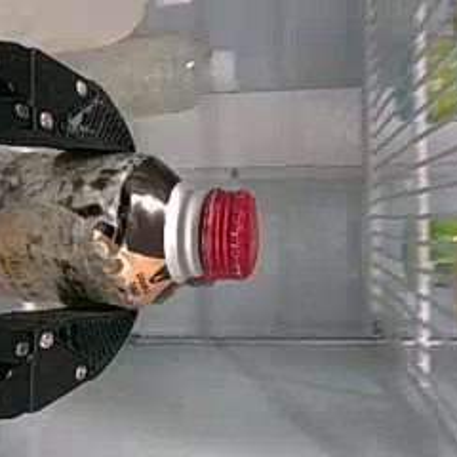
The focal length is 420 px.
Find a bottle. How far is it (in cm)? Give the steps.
Pixel: (157, 71)
Edge pixels: (141, 35), (153, 114)
Span in the image = √((153 − 141)² + (114 − 35)²) = 80 px
Real span ≈ 5.6 cm
Depth = focal length × real span ÷ span in the image = 420 × 5.6 ÷ 80 = 29.4 cm
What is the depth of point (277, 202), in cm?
46.6
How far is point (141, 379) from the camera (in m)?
0.346
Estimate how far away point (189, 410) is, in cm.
28.8
